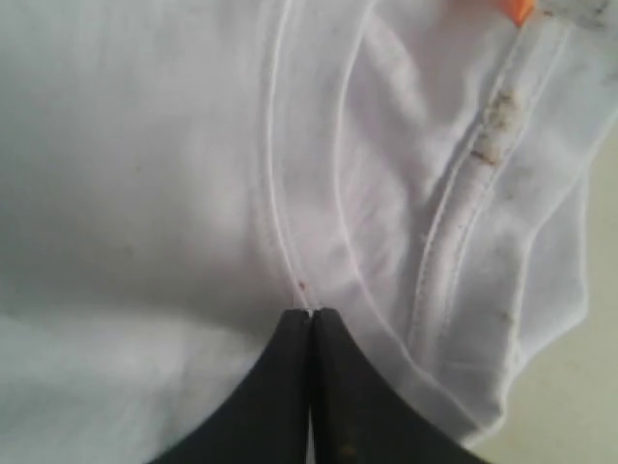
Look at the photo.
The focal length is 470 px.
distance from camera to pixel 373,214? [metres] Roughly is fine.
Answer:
0.13 m
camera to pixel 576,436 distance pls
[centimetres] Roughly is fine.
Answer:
14 cm
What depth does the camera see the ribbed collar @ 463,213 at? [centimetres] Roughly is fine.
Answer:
13 cm
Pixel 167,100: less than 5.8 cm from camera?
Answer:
no
